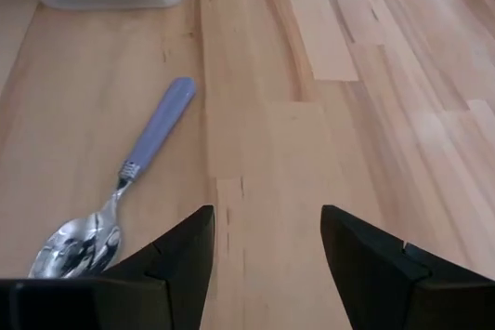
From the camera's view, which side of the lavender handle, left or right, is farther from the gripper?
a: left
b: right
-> a
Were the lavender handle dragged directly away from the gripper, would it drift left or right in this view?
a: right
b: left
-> b
